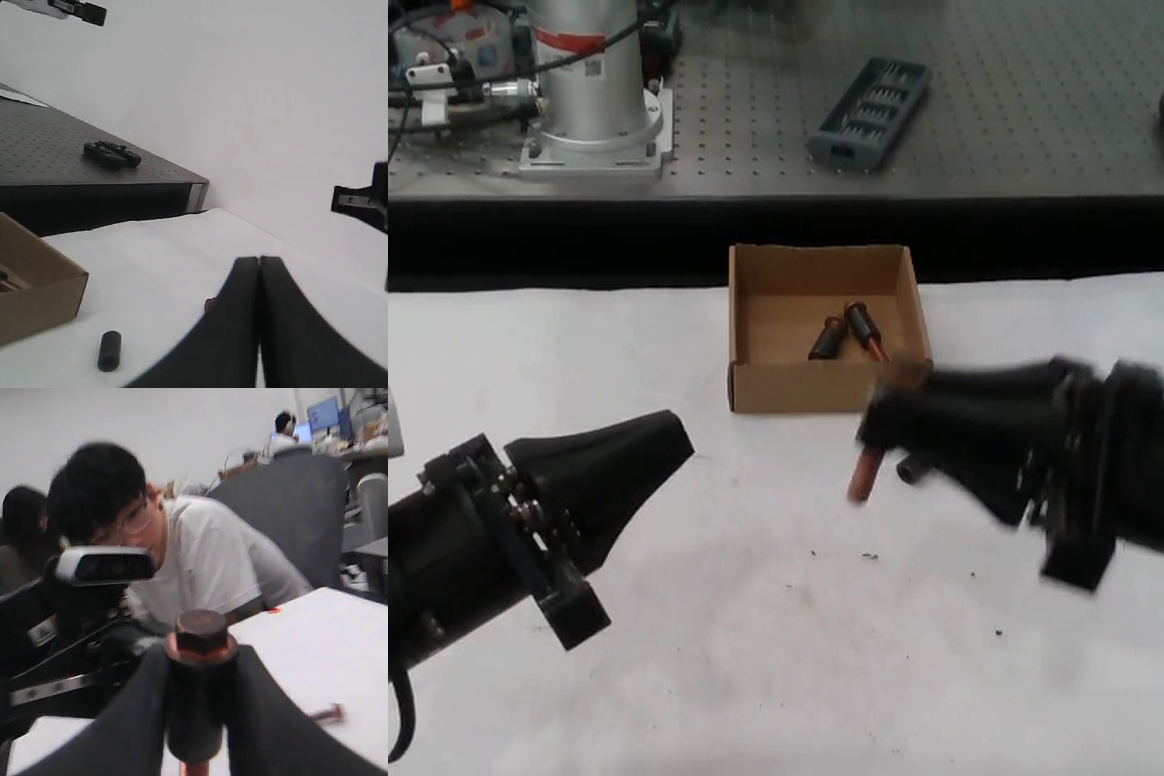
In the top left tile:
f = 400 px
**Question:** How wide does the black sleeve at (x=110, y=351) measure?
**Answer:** 1.8cm

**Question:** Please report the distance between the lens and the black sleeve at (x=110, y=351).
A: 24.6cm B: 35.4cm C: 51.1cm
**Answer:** B

